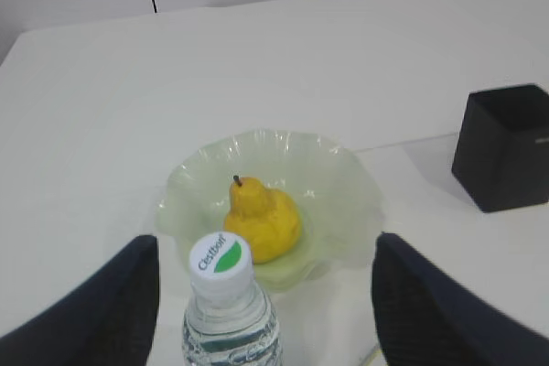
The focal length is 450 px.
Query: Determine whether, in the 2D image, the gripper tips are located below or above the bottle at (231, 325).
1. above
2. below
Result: 1. above
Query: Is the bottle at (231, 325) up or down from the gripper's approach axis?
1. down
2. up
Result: 1. down
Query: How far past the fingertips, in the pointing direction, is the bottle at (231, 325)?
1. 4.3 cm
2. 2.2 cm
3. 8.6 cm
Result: 3. 8.6 cm
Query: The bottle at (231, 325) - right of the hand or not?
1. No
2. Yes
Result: 1. No
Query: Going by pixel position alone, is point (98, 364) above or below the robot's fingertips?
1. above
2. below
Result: 2. below
